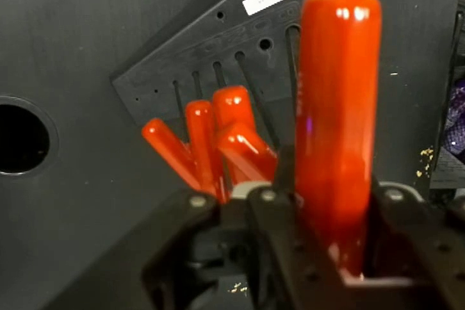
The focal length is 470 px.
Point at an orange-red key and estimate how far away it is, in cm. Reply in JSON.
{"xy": [198, 108], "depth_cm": 23.5}
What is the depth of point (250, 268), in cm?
12.3
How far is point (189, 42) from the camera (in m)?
0.40
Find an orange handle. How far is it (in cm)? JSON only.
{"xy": [341, 25], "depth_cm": 11.9}
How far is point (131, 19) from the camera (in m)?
0.41
